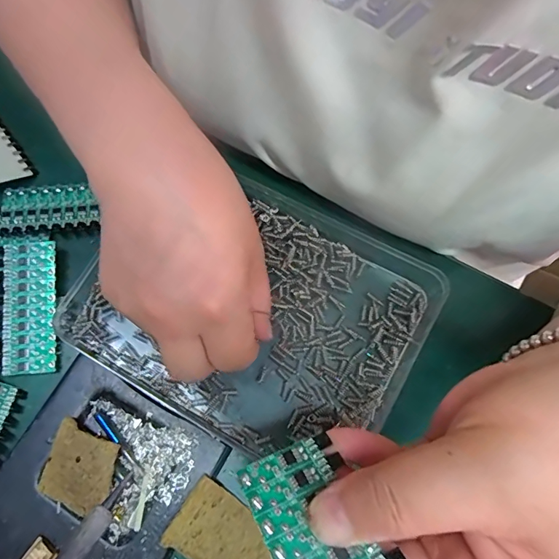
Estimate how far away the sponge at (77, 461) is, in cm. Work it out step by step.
Edges: (103, 438), (63, 506)
Real span ≈ 4.0 cm
Span in the image = sqrt((103 - 63)^2 + (506 - 438)^2) = 79 px
Focal length ≈ 410 px
Distance from the camera = focal length * real span / span in the image = 410 * 4.0 / 79 = 20.8 cm
